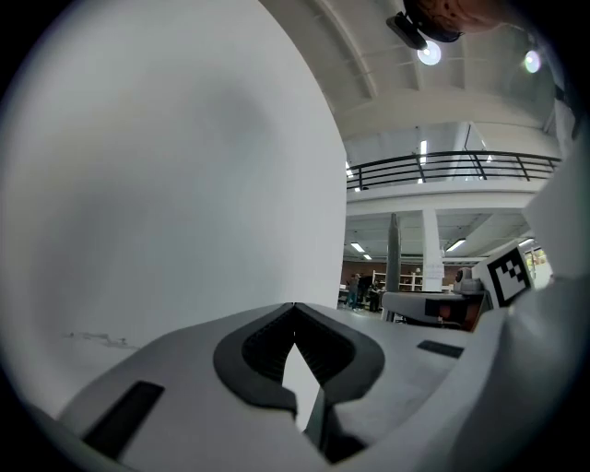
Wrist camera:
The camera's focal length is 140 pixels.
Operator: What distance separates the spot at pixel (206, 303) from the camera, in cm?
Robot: 19.1 cm.
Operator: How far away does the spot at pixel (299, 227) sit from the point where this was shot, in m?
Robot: 0.395 m.
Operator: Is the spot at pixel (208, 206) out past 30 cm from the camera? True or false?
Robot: False.
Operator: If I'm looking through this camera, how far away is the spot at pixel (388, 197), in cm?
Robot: 214.3 cm.
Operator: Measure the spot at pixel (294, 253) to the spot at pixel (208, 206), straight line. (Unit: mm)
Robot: 241 mm.
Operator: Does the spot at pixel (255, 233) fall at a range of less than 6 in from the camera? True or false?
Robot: False.
